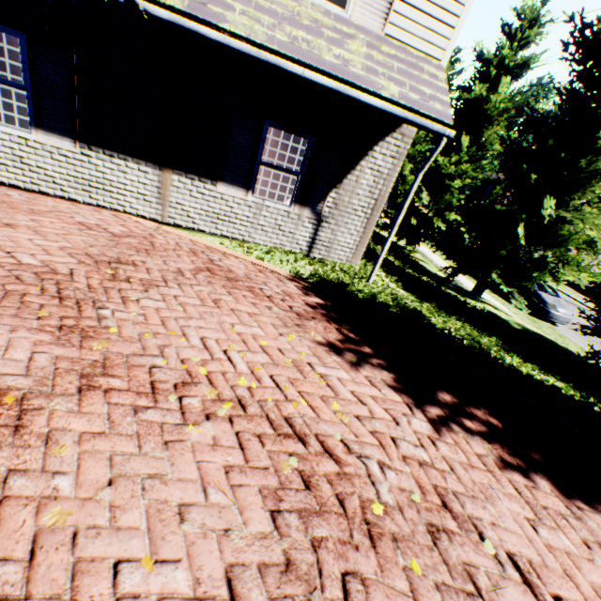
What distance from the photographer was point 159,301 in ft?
13.4

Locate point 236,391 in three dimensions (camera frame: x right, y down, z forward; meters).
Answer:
(-0.66, 0.93, 3.08)

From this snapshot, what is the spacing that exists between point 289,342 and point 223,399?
134 cm

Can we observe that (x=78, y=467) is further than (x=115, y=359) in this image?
No

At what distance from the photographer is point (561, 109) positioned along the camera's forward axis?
9141mm

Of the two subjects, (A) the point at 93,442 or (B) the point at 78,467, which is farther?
(A) the point at 93,442

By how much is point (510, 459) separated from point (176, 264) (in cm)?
540

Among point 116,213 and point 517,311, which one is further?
point 517,311

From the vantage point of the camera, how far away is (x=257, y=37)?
14.4ft

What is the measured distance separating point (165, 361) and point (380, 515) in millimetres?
2454

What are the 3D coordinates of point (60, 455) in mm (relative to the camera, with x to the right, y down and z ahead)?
(-1704, 1104, 2135)

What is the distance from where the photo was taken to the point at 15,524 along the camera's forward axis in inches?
69.2

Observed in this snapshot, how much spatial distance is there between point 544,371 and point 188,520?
7819 mm

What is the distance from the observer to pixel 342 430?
299cm

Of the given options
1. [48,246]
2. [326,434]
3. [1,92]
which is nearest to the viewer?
[326,434]

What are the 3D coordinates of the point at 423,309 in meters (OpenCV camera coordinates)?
(2.82, 0.21, 6.93)

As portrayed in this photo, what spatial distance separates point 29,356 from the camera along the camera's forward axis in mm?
2797

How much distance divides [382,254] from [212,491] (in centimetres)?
557

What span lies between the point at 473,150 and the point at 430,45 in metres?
9.33

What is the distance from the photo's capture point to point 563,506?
3.03 meters

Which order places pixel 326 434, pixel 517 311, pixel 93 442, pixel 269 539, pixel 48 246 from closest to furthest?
pixel 269 539
pixel 93 442
pixel 326 434
pixel 48 246
pixel 517 311

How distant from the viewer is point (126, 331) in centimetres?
342

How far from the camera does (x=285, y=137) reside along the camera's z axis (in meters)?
9.69
